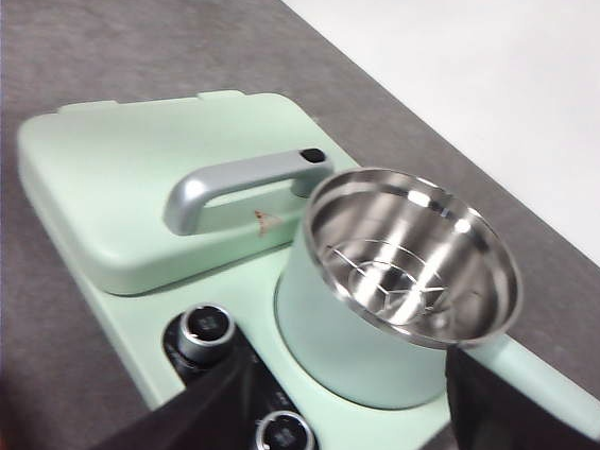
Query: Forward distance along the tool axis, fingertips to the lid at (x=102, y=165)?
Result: Around 23.8 cm.
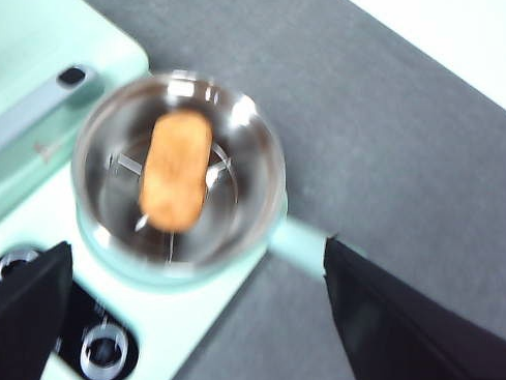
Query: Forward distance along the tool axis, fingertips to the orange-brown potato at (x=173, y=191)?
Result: Around 19.3 cm.
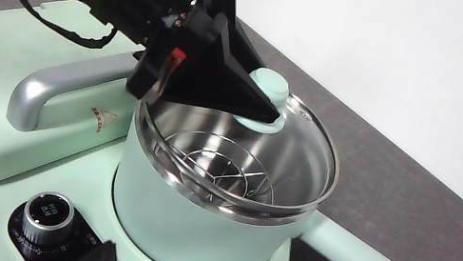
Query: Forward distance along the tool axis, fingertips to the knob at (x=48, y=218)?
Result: Around 15.2 cm.
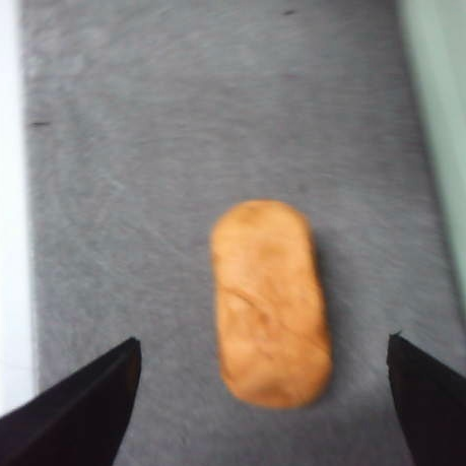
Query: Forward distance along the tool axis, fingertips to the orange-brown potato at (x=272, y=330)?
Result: Around 6.2 cm.
